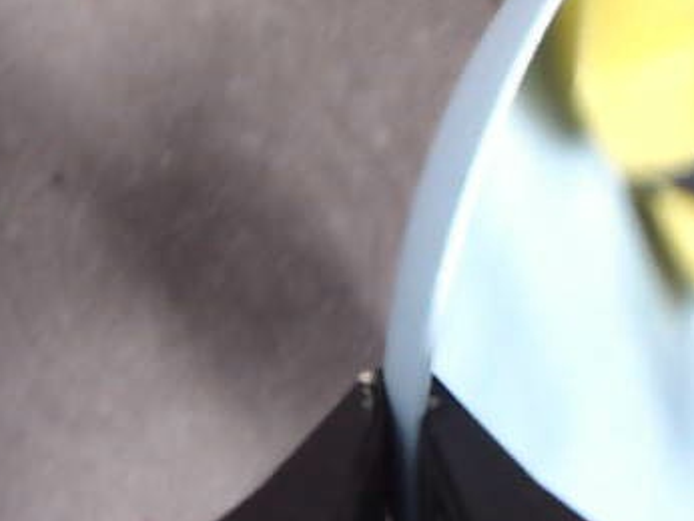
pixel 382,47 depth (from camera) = 12.6 in.
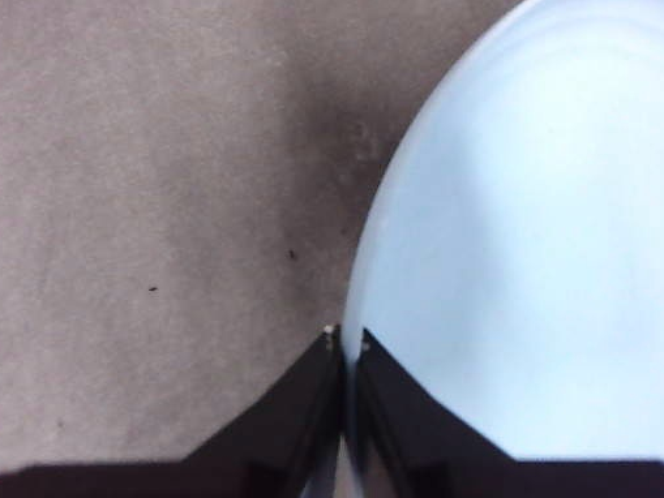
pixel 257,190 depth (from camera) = 12.1 in.
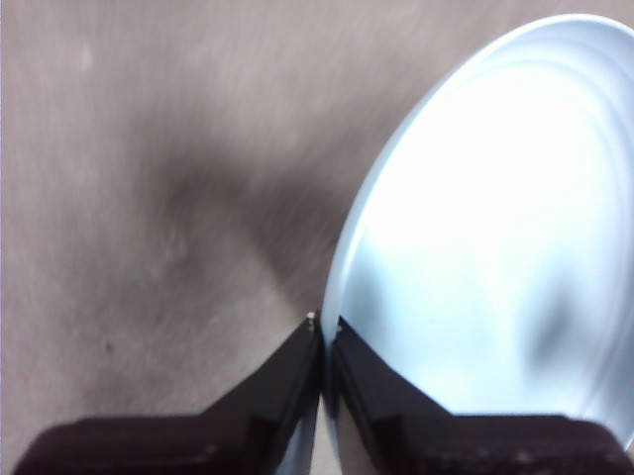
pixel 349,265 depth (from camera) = 4.6 in.
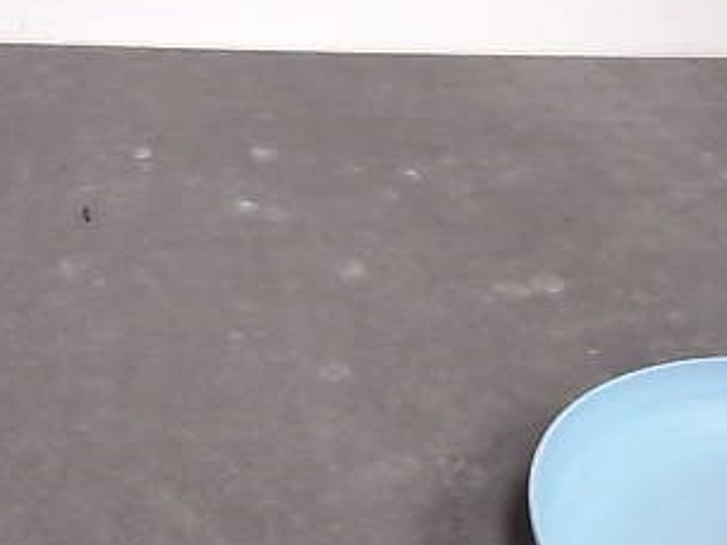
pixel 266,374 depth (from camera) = 15.4 in.
